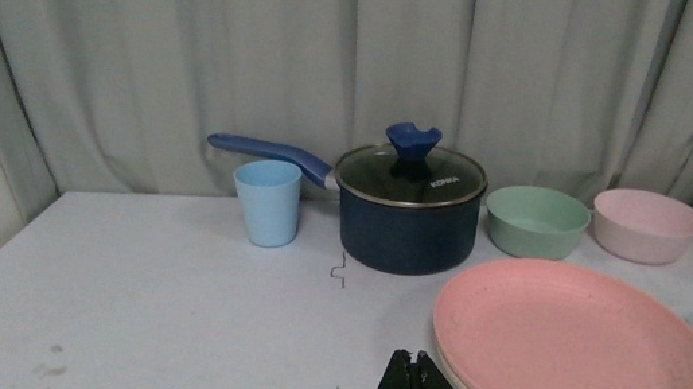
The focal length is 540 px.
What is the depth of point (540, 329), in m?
0.494
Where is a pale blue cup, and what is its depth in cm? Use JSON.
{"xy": [268, 183], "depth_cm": 63.3}
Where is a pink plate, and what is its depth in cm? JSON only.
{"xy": [568, 354], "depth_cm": 46.6}
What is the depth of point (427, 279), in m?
0.576
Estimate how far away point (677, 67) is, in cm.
60.2
